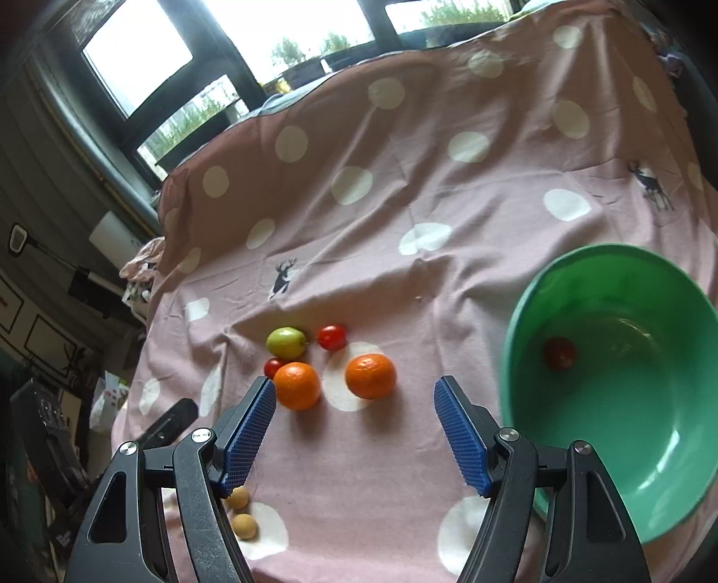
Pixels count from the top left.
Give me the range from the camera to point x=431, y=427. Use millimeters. The depth is 196 mm.
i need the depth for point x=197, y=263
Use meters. It's 0.518 m away.
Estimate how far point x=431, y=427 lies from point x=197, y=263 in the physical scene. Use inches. The distance is about 21.5 in.
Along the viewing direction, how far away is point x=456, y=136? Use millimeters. Close to 359 mm.
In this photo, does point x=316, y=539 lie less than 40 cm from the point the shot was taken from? yes
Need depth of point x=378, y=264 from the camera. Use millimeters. Roughly 300 mm.
